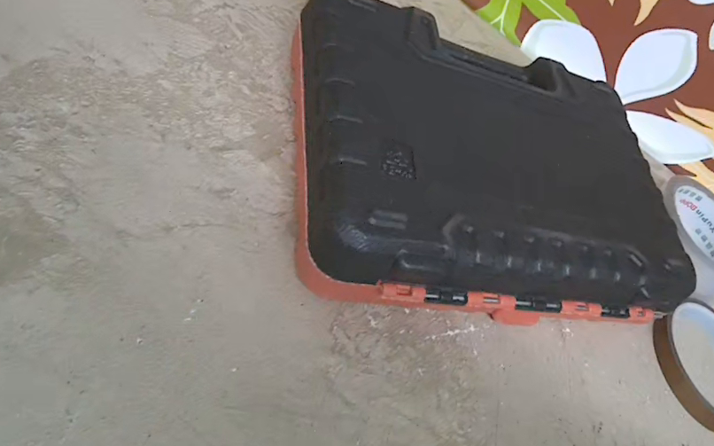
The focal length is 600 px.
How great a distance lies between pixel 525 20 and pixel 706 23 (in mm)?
174

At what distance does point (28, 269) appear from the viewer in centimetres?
28.3

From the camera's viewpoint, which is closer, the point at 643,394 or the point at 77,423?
the point at 77,423

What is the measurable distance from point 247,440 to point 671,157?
0.510m

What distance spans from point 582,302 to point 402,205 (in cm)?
13.3

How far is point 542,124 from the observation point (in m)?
0.390

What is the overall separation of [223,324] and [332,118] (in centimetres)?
10.6

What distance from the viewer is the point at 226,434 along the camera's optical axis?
276 mm

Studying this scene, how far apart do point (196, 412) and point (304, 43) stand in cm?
20.2

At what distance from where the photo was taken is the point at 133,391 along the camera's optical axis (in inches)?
10.74

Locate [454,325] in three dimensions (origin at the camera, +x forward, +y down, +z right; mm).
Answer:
(350, 55, 58)

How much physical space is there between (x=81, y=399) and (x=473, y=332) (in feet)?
0.631

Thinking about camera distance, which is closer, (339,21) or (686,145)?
(339,21)

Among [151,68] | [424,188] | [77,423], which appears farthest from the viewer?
[151,68]

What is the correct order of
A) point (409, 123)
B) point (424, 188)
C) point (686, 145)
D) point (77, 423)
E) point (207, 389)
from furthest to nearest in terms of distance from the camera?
point (686, 145)
point (409, 123)
point (424, 188)
point (207, 389)
point (77, 423)

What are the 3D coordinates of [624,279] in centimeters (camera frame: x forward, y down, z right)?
(34.5, 3.3, 16.4)

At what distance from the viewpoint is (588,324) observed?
1.286ft

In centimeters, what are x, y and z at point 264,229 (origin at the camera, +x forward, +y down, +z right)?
(33.4, 0.2, -4.5)

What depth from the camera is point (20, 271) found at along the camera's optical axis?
281mm

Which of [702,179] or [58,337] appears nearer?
[58,337]

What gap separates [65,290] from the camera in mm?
283

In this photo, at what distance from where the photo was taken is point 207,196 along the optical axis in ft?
1.091

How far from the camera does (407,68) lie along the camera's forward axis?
1.181 ft
